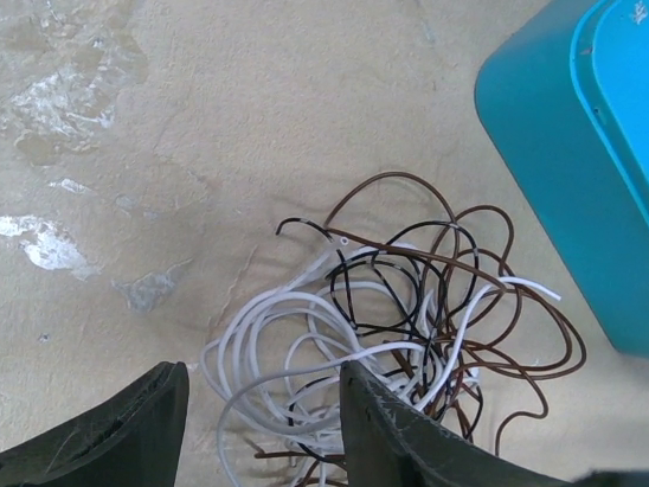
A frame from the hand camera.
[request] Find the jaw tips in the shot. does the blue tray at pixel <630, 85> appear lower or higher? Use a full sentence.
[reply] The blue tray at pixel <630, 85> is higher in the shot.
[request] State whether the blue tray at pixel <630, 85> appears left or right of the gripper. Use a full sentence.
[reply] To center on the blue tray at pixel <630, 85>, the arm must translate right.
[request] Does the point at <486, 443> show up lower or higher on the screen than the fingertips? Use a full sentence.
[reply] The point at <486, 443> is lower in the photo.
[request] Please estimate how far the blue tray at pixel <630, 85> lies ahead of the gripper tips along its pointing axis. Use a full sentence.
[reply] The approach-axis offset between the TCP and the blue tray at pixel <630, 85> is 168 mm.
